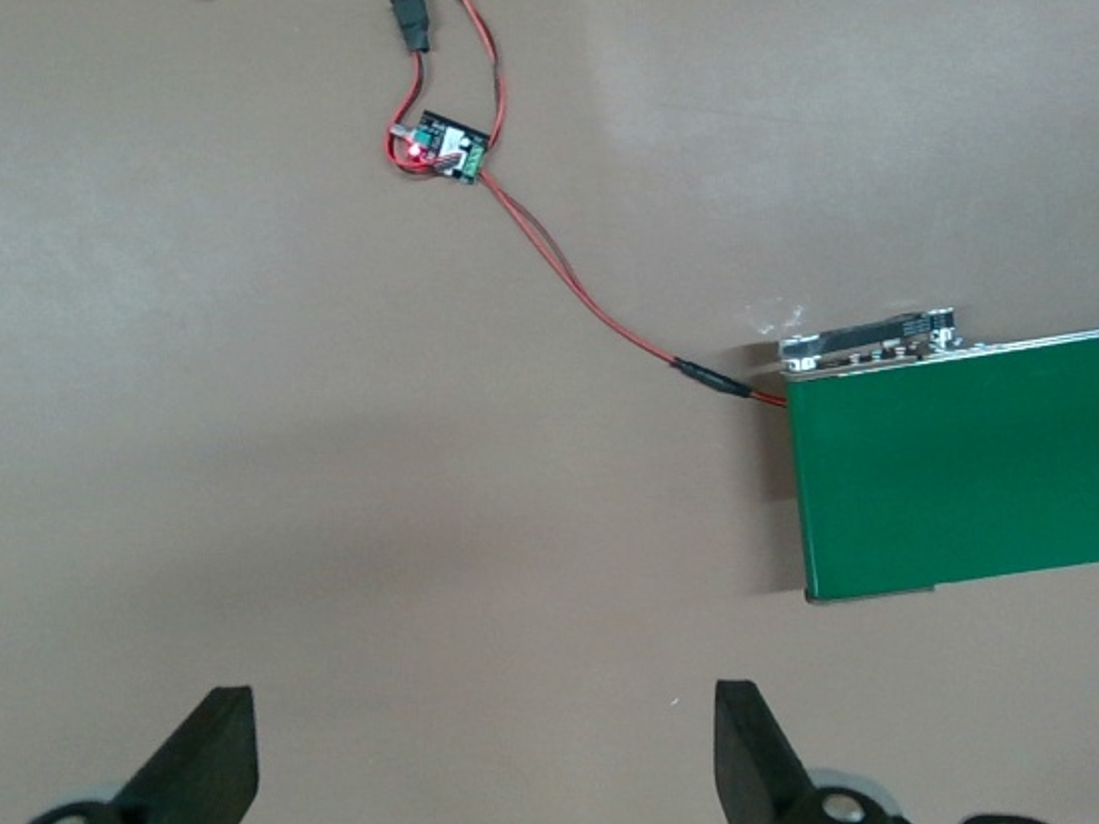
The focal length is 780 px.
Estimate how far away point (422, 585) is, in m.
0.60
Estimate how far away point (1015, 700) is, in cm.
59.4
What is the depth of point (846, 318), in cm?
54.8
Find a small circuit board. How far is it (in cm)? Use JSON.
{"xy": [455, 147], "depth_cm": 52.8}
